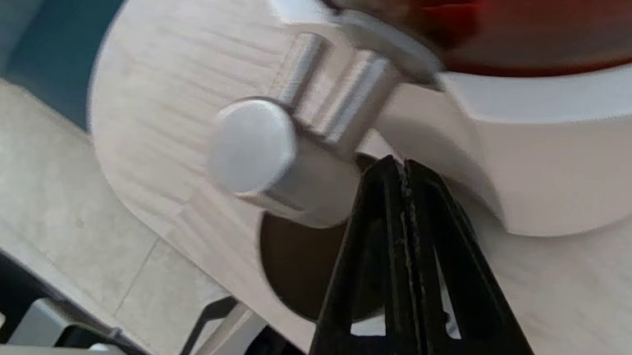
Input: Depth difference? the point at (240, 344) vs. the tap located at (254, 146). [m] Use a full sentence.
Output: From the camera, the point at (240, 344) is more distant than the tap located at (254, 146) by 0.834 meters.
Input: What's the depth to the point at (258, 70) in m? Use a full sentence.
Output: Measured from the camera, the point at (258, 70) is 0.452 meters away.
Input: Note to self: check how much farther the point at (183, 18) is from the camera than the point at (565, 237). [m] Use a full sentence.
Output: Compared with the point at (565, 237), the point at (183, 18) is farther from the lens by 0.183 meters.
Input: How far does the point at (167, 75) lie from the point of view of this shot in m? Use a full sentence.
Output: The distance between the camera and the point at (167, 75) comes out to 0.495 meters.
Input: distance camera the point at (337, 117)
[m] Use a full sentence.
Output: Seen from the camera, the point at (337, 117) lies at a depth of 0.140 meters.
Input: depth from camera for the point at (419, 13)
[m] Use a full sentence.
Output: The camera sees the point at (419, 13) at a depth of 0.126 meters.
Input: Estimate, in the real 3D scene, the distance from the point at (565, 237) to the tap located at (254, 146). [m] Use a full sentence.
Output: The distance from the point at (565, 237) to the tap located at (254, 146) is 0.264 meters.
